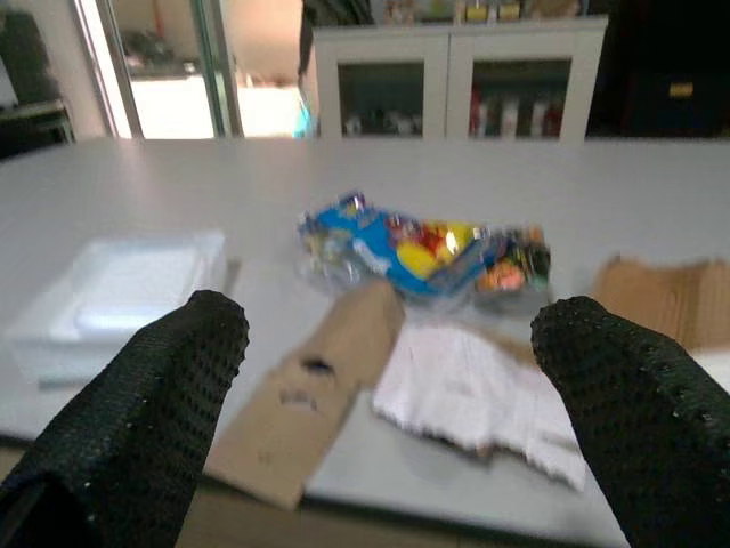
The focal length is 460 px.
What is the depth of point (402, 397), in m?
0.21
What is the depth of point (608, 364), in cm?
7.8
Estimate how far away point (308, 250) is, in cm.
37.0
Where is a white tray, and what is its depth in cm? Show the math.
Position in the image: (122, 284)
Edge pixels: (17, 361), (202, 233)
Span in the image = √((202 - 17)² + (361 - 233)²) = 225 px
Actual span ≈ 15.2 cm
Depth = focal length · actual span / span in the image = 460 · 15.2 / 225 = 31.1 cm
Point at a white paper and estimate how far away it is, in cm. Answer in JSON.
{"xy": [449, 385], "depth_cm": 21.5}
